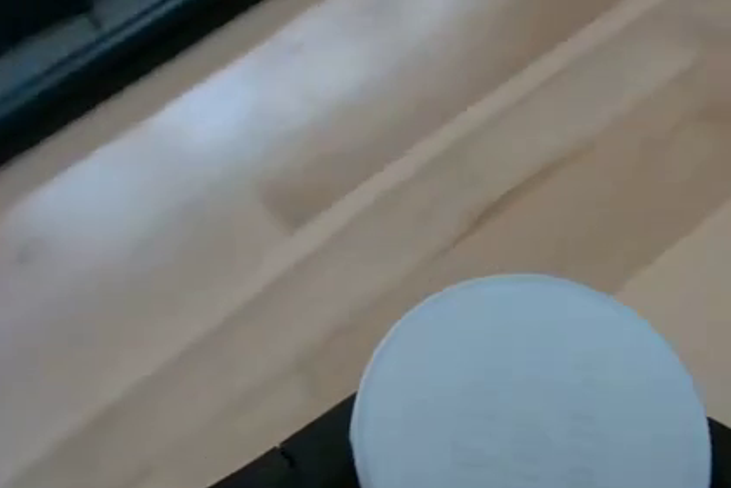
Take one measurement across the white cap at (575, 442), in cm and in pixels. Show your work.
Physical size ≈ 4.2 cm
Opposite edges: (353, 442), (709, 442)
Size in the image = 709 - 353 = 356 px
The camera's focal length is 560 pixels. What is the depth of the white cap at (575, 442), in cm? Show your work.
Distance = focal length · physical size / size in the image = 560 · 4.2 / 356 = 6.6 cm
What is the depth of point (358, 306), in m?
0.153
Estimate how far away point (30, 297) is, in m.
0.176
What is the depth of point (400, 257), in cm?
15.9
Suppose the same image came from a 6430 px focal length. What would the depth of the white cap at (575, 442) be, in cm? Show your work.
Distance = focal length · physical size / size in the image = 6430 · 4.2 / 356 = 75.9 cm
